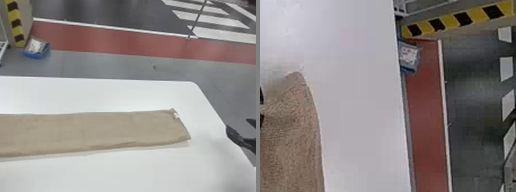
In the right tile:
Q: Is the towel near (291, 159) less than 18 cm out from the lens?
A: nope
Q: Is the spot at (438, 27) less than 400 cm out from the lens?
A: yep
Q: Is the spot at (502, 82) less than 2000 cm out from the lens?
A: yep
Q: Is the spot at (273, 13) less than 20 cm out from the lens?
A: nope
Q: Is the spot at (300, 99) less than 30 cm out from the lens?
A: yep
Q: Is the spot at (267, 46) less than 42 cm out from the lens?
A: yep
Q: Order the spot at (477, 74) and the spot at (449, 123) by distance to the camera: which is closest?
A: Out of the spot at (477, 74) and the spot at (449, 123), closest to the camera is the spot at (449, 123).
